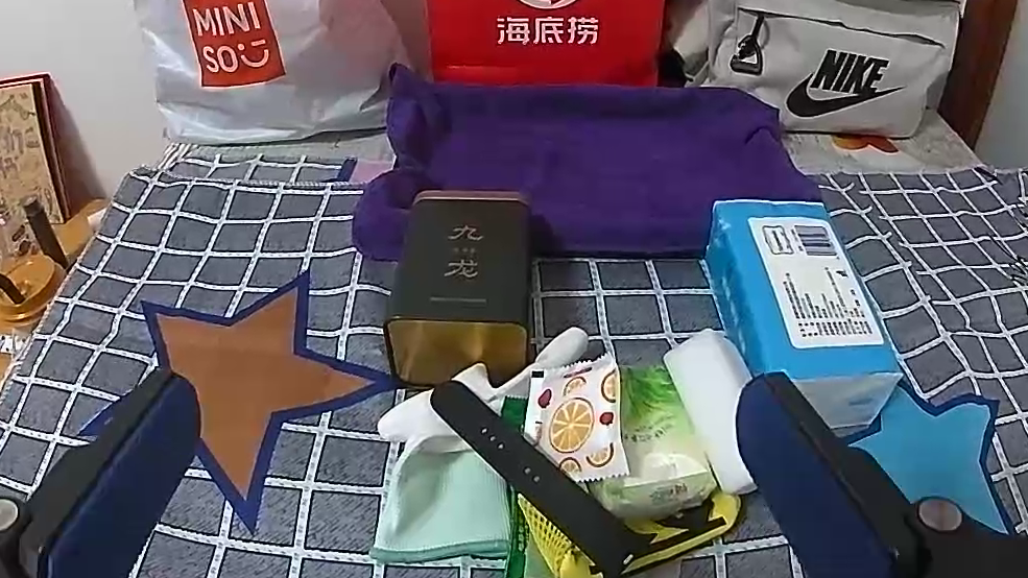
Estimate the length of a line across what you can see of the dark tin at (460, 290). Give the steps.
Real span ≈ 8.0 cm
Opposite edges: (391, 288), (531, 293)
Span in the image = √((531 − 391)² + (293 − 288)²) = 140 px
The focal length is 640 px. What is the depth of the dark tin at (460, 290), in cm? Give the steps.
Depth = focal length × real span / span in the image = 640 × 8.0 / 140 = 36.6 cm
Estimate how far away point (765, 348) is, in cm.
32.0
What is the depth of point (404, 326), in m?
0.343
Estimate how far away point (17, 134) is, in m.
0.748
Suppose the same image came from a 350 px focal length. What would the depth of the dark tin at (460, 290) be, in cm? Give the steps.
Depth = focal length × real span / span in the image = 350 × 8.0 / 140 = 20.0 cm
